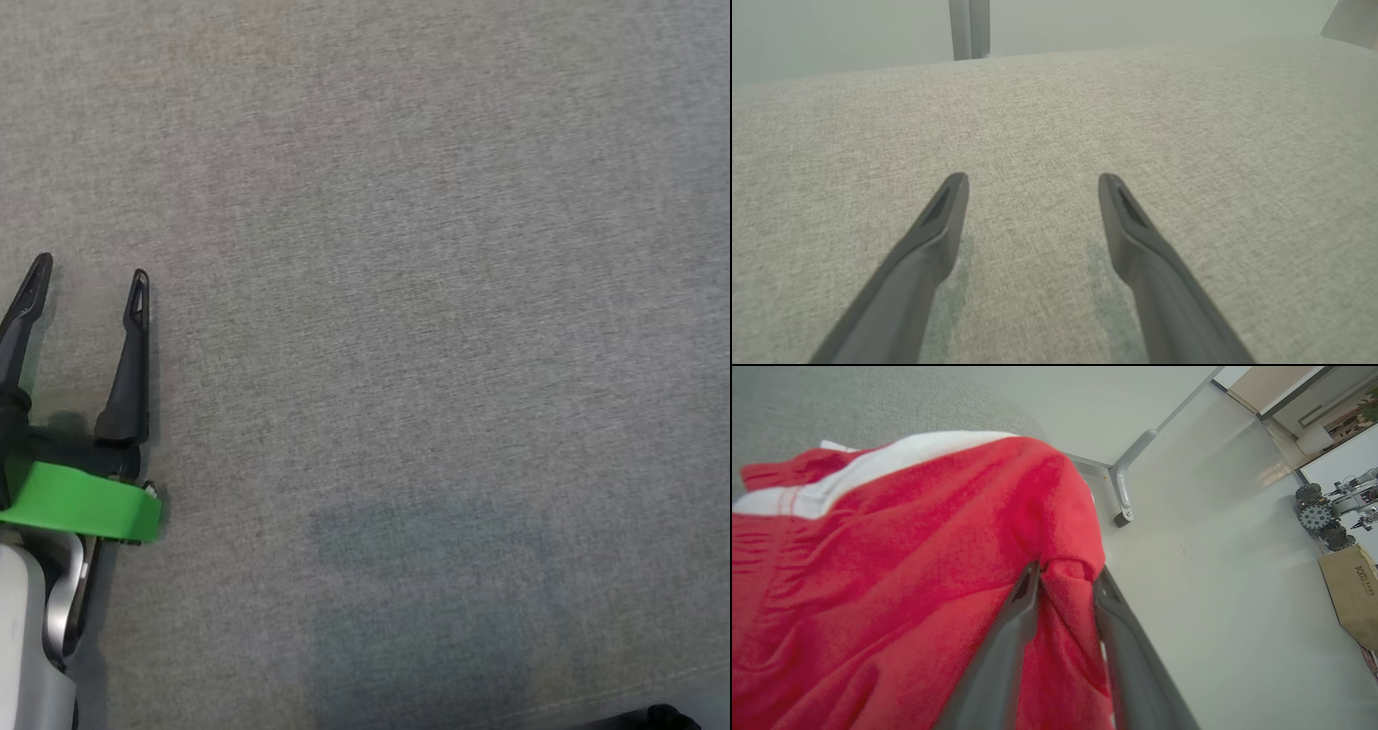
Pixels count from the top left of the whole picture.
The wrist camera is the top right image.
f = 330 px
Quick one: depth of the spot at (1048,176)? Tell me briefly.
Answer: 0.145 m from the camera.
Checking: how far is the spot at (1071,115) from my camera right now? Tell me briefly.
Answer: Depth: 0.188 m.
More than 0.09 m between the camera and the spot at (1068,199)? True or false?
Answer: true
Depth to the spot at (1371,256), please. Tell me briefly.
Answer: About 0.134 m.
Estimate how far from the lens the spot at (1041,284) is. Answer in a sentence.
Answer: The camera is 0.107 m from the spot at (1041,284).
